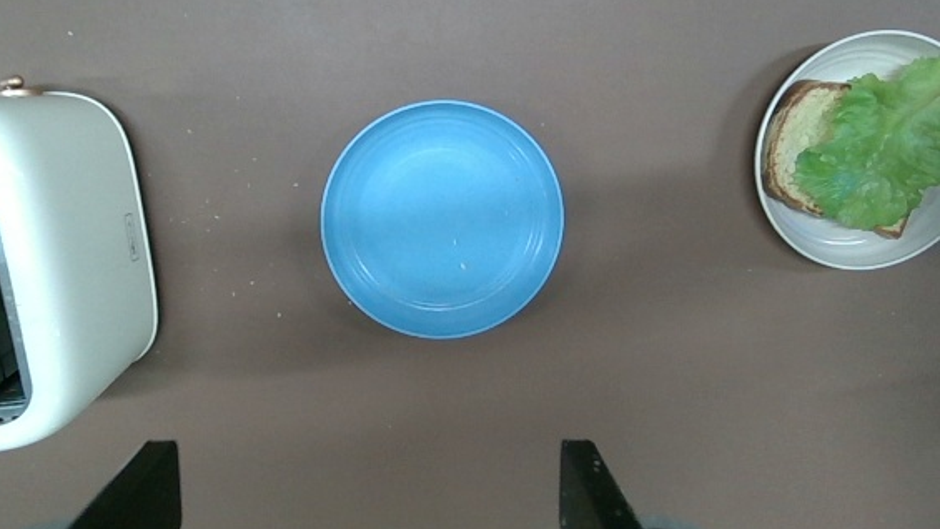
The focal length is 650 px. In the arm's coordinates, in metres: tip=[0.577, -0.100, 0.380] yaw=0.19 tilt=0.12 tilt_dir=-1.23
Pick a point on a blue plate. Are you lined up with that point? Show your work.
Blue plate: pixel (443, 202)
Spot straight below the gripper: (392, 191)
Offset right in the picture: about 0.042 m
Offset up in the picture: about -0.011 m
Picture right, in the arm's axes = (cos(yaw), sin(yaw)) = (cos(0.19), sin(0.19)) = (0.982, 0.189)
Picture up, in the arm's axes = (-sin(yaw), cos(yaw)) = (-0.189, 0.982)
Move = offset right * picture right + offset up * picture up = 0.042 * (0.982, 0.189) + (-0.011) * (-0.189, 0.982) = (0.043, -0.003) m
Target = tip + move = (0.577, -0.100) + (0.043, -0.003) = (0.620, -0.103) m
Length of the move = sqrt(0.043^2 + (-0.003)^2) = 0.043 m
Lined up (within 0.02 m)? 0.043 >= 0.02, so no
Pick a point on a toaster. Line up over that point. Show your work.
Toaster: pixel (14, 178)
Spot straight below the gripper: (392, 191)
Offset right in the picture: about -0.220 m
Offset up in the picture: about 0.039 m
Picture right, in the arm's axes = (cos(yaw), sin(yaw)) = (cos(0.19), sin(0.19)) = (0.982, 0.189)
Picture up, in the arm's axes = (-sin(yaw), cos(yaw)) = (-0.189, 0.982)
Move = offset right * picture right + offset up * picture up = -0.220 * (0.982, 0.189) + 0.039 * (-0.189, 0.982) = (-0.223, -0.003) m
Target = tip + move = (0.577, -0.100) + (-0.223, -0.003) = (0.354, -0.103) m
Length of the move = sqrt((-0.223)^2 + (-0.003)^2) = 0.223 m
Lined up to begin with (within 0.02 m)? 0.223 >= 0.02, so no
